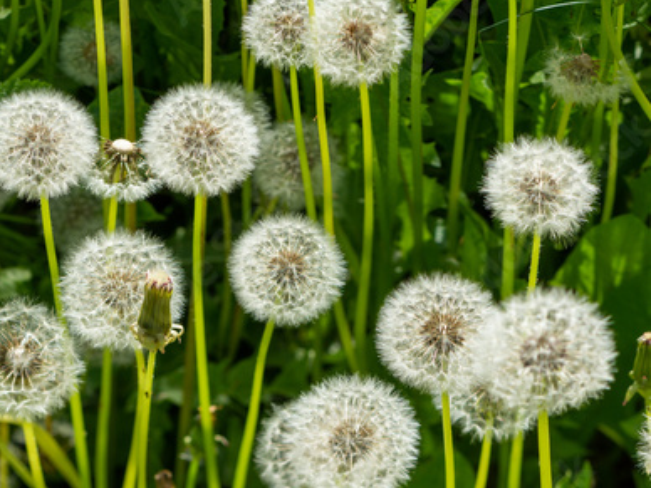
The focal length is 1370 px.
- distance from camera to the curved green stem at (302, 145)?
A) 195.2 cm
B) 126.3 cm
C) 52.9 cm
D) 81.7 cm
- C)
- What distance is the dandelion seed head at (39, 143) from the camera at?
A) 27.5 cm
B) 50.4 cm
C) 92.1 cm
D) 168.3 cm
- B)
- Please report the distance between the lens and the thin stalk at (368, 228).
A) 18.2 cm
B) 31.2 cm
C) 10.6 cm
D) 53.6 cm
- D)
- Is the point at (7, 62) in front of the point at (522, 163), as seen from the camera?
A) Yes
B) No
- B)
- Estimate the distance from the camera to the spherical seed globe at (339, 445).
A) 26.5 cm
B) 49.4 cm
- B)
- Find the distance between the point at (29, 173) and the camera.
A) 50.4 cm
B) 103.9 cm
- A)
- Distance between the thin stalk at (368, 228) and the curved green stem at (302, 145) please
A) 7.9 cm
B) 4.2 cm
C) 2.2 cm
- B)
